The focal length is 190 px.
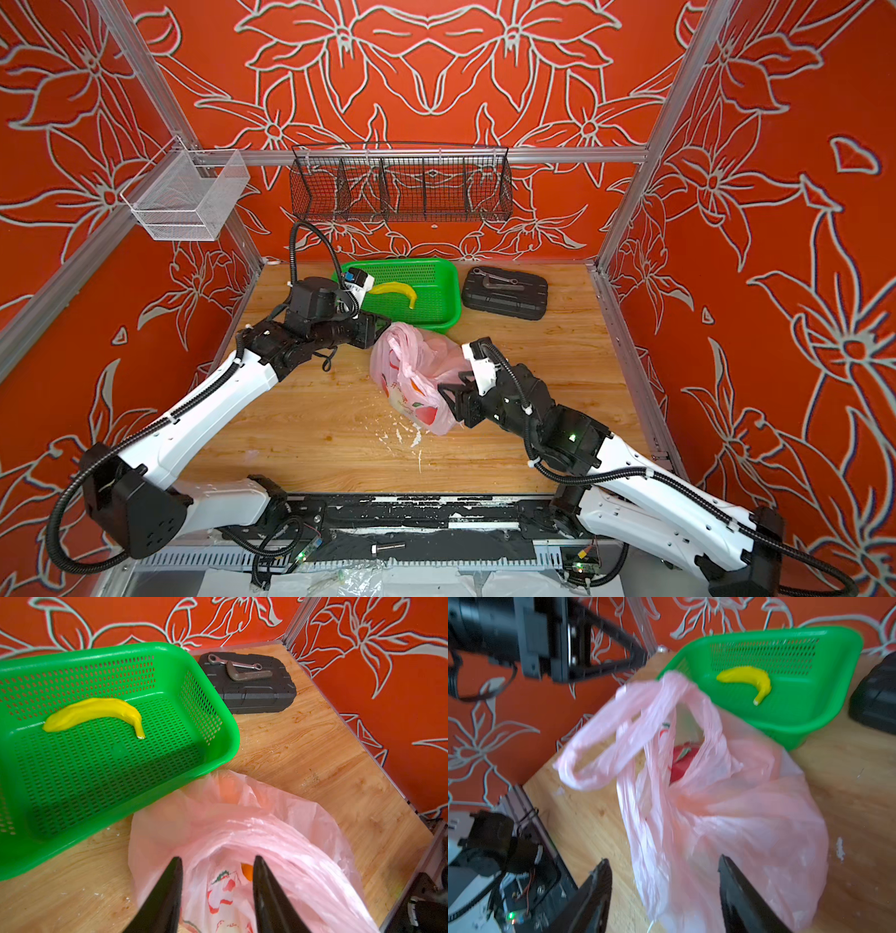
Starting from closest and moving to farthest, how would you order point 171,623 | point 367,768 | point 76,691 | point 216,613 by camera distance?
point 76,691, point 171,623, point 216,613, point 367,768

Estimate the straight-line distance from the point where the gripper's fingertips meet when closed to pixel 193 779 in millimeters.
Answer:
184

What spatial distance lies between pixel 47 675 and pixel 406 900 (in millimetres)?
773

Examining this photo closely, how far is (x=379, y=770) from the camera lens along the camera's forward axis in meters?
0.569

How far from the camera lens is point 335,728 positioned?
1.918ft

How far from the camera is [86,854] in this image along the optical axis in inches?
10.80

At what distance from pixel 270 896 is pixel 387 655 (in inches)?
28.38

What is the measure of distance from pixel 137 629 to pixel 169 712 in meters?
0.204

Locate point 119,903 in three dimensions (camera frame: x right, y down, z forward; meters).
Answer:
(-0.149, 0.183, 0.267)

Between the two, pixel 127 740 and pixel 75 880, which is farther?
pixel 127 740

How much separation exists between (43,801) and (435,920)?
0.702 metres

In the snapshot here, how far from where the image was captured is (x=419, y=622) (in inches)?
18.45

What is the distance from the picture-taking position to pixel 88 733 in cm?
33.5

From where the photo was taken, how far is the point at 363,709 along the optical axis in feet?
2.070

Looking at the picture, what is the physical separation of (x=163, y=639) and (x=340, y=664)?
56.7 centimetres

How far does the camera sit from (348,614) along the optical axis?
57.2 centimetres

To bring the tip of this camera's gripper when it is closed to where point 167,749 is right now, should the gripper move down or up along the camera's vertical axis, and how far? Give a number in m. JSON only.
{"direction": "up", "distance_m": 0.078}

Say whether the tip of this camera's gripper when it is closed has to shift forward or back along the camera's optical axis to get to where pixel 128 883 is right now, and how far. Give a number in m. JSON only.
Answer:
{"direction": "forward", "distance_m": 0.182}

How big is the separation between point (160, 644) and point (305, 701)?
44.4 cm

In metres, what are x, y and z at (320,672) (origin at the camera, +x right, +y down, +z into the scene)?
(0.352, -0.315, 0.694)

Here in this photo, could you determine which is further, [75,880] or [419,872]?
[419,872]

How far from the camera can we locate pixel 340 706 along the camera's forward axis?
2.241 ft

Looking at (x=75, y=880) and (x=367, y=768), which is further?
(x=367, y=768)

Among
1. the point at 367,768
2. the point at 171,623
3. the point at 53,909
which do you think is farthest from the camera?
the point at 367,768

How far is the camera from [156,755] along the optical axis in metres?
0.361

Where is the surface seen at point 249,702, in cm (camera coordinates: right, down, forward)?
(5.8, -13.6, 43.6)

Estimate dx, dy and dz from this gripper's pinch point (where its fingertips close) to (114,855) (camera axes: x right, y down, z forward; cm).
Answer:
(-16.3, 8.1, 19.0)
